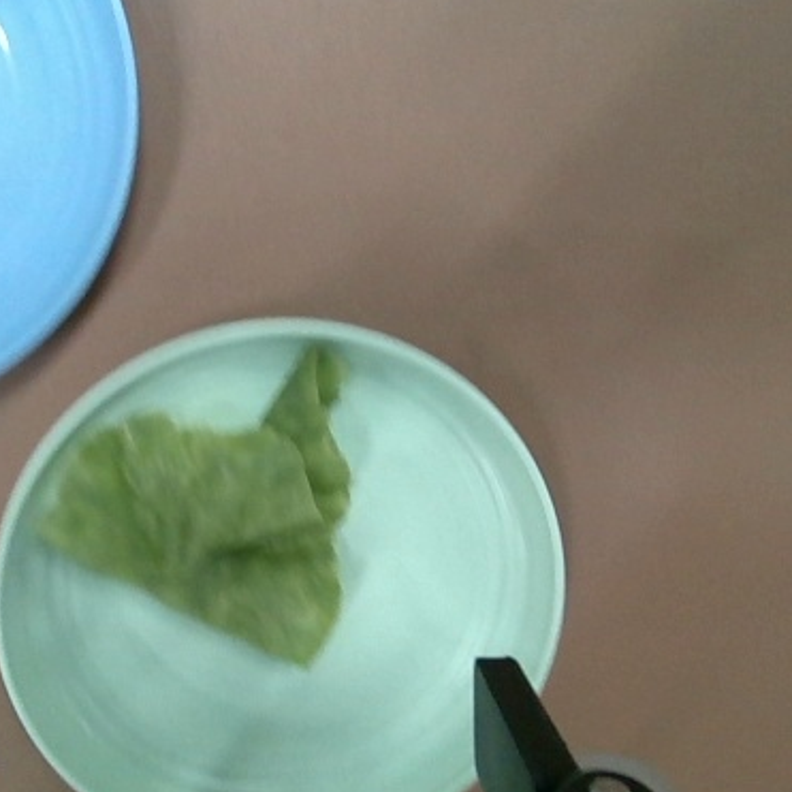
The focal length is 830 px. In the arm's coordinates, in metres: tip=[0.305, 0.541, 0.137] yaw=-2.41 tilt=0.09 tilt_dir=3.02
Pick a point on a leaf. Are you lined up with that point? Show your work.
Leaf: at (216, 539)
Spot straight below the gripper: (230, 479)
Gap right in the image: about -0.005 m
Gap up in the image: about -0.019 m
Image right, in the arm's axes = (cos(yaw), sin(yaw)) = (cos(-2.41), sin(-2.41)) = (-0.744, -0.668)
Image up, in the arm's axes = (-sin(yaw), cos(yaw)) = (0.668, -0.744)
Move = gap right * image right + gap up * image up = -0.005 * (-0.744, -0.668) + (-0.019) * (0.668, -0.744) = (-0.009, 0.017) m
Target = tip + move = (0.305, 0.541) + (-0.009, 0.017) = (0.296, 0.558) m
Distance to move = sqrt((-0.009)^2 + 0.017^2) = 0.019 m
Lined up (within 0.02 m)? 0.019 < 0.02, so yes
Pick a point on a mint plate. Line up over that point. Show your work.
Mint plate: at (466, 568)
Spot straight below the gripper: (230, 479)
Gap right in the image: about 0.086 m
Gap up in the image: about -0.041 m
Image right, in the arm's axes = (cos(yaw), sin(yaw)) = (cos(-2.41), sin(-2.41)) = (-0.744, -0.668)
Image up, in the arm's axes = (-sin(yaw), cos(yaw)) = (0.668, -0.744)
Move = gap right * image right + gap up * image up = 0.086 * (-0.744, -0.668) + (-0.041) * (0.668, -0.744) = (-0.091, -0.027) m
Target = tip + move = (0.305, 0.541) + (-0.091, -0.027) = (0.214, 0.514) m
Distance to move = sqrt((-0.091)^2 + (-0.027)^2) = 0.095 m
Lined up already (within 0.02 m)? 0.095 >= 0.02, so no
